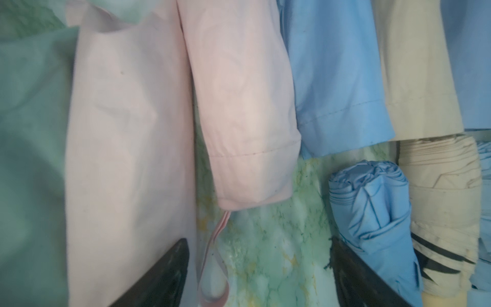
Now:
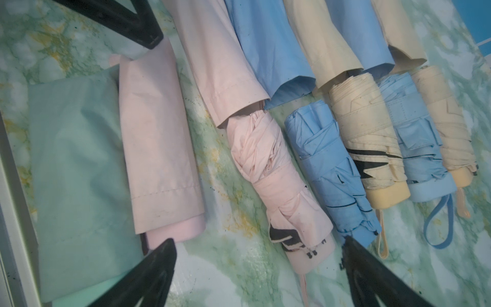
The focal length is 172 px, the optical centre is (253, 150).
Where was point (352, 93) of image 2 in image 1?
[446, 163]
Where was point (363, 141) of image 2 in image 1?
[439, 234]
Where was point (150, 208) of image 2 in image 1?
out of view
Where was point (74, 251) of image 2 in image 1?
out of view
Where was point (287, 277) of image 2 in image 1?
out of view
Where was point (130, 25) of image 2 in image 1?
moved
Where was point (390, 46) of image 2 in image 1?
out of view
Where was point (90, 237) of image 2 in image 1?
out of view
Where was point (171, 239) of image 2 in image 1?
on the gripper
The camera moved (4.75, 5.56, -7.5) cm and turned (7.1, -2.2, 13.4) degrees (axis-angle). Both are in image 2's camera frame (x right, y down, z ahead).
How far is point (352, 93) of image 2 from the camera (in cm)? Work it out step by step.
Match in image 1: (446, 163)
Lens distortion: small
With the camera's turn undone = (446, 163) rotated by (-7.1, 2.2, -13.4) degrees = (462, 137)
Shift in x = 462 - 352 = 110 px
Pixels from centre = 462 - 253 = 209 px
Depth = (focal length × move right - pixels from centre × move ahead) / shift = (172 × 4.75 - 209 × (-7.5)) / 110 = (817 - (-1567.5)) / 110 = 2384.5 / 110 = 21.7 cm
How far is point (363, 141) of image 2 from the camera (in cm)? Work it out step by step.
Match in image 1: (439, 234)
Lens distortion: small, but non-square pixels can throw off triangulation
Depth ≈ 20.8 cm
